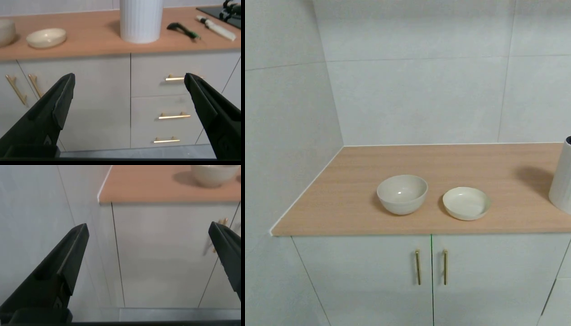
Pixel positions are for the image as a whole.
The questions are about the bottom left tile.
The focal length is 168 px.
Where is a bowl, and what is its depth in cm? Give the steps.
Position in the image: (214, 170)
Endpoints: (191, 171), (237, 171)
Apparent span = 237 − 191 = 46 px
Actual span ≈ 12.7 cm
Depth = focal length × actual span ÷ apparent span = 168 × 12.7 ÷ 46 = 46.4 cm
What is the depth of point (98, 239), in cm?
44.4
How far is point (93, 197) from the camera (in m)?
0.396
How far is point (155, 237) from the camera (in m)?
0.574
